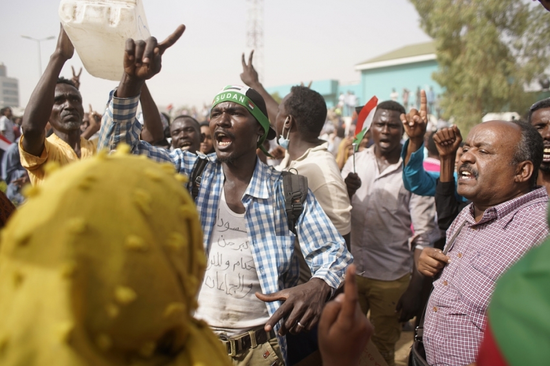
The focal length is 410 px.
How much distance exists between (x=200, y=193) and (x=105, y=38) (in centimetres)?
104

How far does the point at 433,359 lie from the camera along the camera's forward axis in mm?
2197

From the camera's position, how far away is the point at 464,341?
2039mm

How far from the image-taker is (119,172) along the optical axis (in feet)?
2.57

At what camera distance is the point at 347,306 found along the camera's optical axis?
3.47ft

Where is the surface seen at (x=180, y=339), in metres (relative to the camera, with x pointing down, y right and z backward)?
(0.32, -0.20, -0.85)

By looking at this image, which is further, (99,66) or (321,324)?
(99,66)

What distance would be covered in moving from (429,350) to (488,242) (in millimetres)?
661

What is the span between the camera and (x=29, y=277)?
2.28 ft

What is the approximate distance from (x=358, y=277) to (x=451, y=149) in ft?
5.46

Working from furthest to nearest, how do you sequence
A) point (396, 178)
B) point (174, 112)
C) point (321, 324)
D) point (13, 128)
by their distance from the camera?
1. point (174, 112)
2. point (13, 128)
3. point (396, 178)
4. point (321, 324)

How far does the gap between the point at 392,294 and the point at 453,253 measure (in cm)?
165

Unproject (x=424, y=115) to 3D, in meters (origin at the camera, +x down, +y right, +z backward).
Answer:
(-0.52, 1.16, -3.18)

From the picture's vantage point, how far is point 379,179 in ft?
13.2

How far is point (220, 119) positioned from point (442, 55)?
20.8 meters

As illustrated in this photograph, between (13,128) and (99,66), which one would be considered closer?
(99,66)

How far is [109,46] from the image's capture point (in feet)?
7.83

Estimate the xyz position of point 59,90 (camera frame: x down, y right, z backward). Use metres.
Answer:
(-0.78, -1.83, -3.51)

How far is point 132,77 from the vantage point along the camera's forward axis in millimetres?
2053

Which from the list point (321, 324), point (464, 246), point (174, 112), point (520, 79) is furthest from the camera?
point (174, 112)

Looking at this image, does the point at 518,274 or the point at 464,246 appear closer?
the point at 518,274

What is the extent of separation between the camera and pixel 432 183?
3.48 meters

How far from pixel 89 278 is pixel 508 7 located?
23.2m
